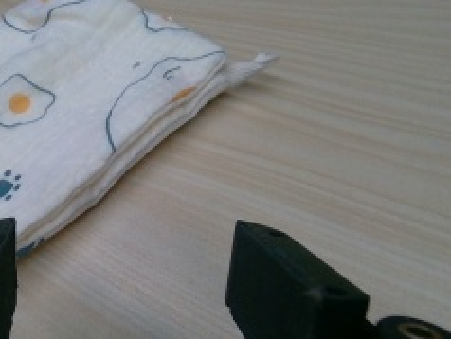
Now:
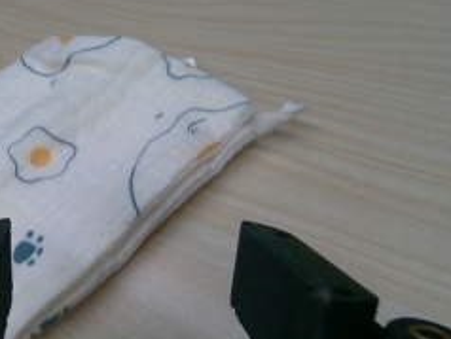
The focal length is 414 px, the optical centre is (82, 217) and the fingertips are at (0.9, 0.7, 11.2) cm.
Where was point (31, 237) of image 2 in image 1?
[9, 176]
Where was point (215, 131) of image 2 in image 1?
[189, 77]
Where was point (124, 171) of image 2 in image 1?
[101, 113]
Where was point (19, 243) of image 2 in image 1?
out of view
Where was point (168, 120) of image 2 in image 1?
[145, 68]
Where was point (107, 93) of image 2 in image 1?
[86, 45]
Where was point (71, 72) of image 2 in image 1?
[51, 27]
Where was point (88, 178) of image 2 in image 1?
[65, 122]
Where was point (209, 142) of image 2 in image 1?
[184, 87]
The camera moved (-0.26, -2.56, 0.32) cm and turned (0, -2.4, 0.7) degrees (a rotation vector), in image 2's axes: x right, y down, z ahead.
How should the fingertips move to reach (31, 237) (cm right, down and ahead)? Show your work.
In image 1: (9, 176)
Lens distortion: small
Without the rotation = (9, 176) rotated by (0, 2.4, -0.7) degrees = (26, 177)
Shift in y = 177 - 237 = -60 px
Pixels from centre = 177 - 217 = -40 px
Depth = (focal length * move down - pixels from centre * move ahead) / shift = (414 * (-2.56) - (-40) * 0.32) / (-60) = (-1059.84 - (-12.8)) / (-60) = -1047.04 / (-60) = 17.5 cm
Right of the camera = (x - centre x) * depth / focal length = (31 - 82) * 17.5 / 414 = -2.2 cm
Down from the camera = (y - centre y) * depth / focal length = (237 - 217) * 17.5 / 414 = 0.8 cm
Offset = (right, down, depth) - fingertips = (-2.2, 0.8, 17.5) - (0.9, 0.7, 11.2) = (-3.1, 0.1, 6.3) cm
Is that point where the fingertips would close? no
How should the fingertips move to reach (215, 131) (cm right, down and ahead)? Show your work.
In image 1: (189, 77)
Lens distortion: small
Without the rotation = (189, 77) rotated by (0, 2.4, -0.7) degrees = (206, 74)
Shift in y = 74 - 131 = -57 px
Pixels from centre = 74 - 217 = -143 px
Depth = (focal length * move down - pixels from centre * move ahead) / shift = (414 * (-2.56) - (-143) * 0.32) / (-57) = (-1059.84 - (-45.76)) / (-57) = -1014.08 / (-57) = 17.8 cm
Right of the camera = (x - centre x) * depth / focal length = (215 - 82) * 17.8 / 414 = 5.7 cm
Down from the camera = (y - centre y) * depth / focal length = (131 - 217) * 17.8 / 414 = -3.7 cm
Offset = (right, down, depth) - fingertips = (5.7, -3.7, 17.8) - (0.9, 0.7, 11.2) = (4.8, -4.4, 6.6) cm
Is that point where the fingertips would close? no
